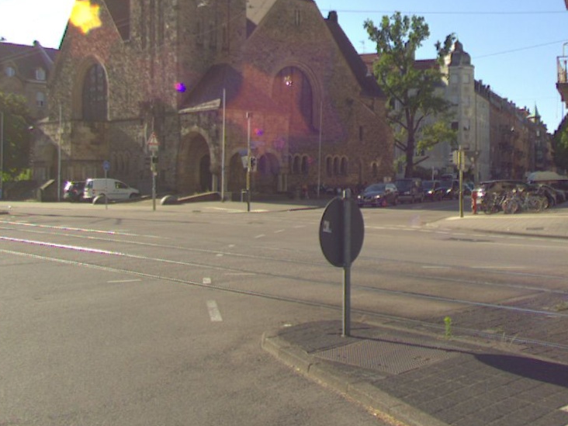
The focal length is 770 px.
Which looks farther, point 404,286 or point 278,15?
point 278,15

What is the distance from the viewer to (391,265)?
14.4 metres

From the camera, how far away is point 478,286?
11.2 m

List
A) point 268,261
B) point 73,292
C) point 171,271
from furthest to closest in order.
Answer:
point 268,261, point 171,271, point 73,292

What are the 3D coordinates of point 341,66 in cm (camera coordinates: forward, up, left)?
(7601, 1413, -567)

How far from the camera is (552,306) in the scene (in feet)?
30.9

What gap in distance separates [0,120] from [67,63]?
9.16m

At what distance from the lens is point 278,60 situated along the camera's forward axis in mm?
70451

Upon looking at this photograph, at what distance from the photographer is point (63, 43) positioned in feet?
246

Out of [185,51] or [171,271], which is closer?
[171,271]

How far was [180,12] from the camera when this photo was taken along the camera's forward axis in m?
61.3

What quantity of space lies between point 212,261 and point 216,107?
43626mm

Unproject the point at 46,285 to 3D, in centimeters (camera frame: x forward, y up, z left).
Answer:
(1167, -102, 345)

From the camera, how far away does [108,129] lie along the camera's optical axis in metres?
68.9

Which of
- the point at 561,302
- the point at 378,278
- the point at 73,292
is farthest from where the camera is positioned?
the point at 378,278

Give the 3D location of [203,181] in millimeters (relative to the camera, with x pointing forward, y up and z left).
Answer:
(64587, 2503, 6550)

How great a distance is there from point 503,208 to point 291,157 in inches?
1465

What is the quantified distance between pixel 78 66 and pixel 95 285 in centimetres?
6504

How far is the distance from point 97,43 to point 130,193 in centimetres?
1628

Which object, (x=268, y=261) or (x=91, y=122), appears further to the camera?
(x=91, y=122)

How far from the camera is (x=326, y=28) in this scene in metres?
74.3

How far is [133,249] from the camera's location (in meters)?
17.6

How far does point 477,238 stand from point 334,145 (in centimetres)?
5215
